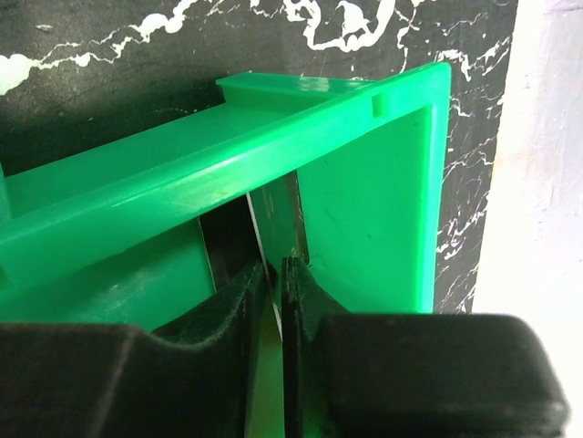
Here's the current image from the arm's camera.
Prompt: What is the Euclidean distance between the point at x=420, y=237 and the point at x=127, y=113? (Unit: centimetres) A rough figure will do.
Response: That's roughly 12 cm.

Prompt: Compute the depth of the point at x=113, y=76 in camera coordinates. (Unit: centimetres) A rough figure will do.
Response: Roughly 12 cm.

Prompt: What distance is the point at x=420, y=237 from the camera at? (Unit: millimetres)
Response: It's 136 mm away.

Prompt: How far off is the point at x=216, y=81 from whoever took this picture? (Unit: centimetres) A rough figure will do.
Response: The point at x=216, y=81 sits about 14 cm away.

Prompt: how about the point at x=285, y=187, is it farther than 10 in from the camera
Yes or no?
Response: no

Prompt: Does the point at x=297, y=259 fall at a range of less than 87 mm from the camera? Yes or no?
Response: no

